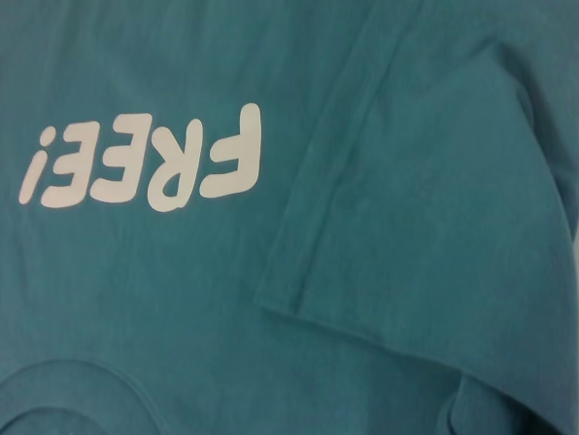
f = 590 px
the spot at pixel (477, 73) range from camera: 23.8 cm
the spot at pixel (380, 102) range from camera: 26.2 cm
the spot at pixel (129, 9) range from camera: 37.6 cm
the spot at pixel (123, 418) range from camera: 28.1 cm
the spot at pixel (258, 47) range from camera: 31.1 cm
the spot at pixel (123, 96) range from camera: 35.4 cm
straight-line distance the spot at pixel (258, 47) to the spot at pixel (123, 418): 19.7 cm
measured depth of the spot at pixel (183, 147): 31.7 cm
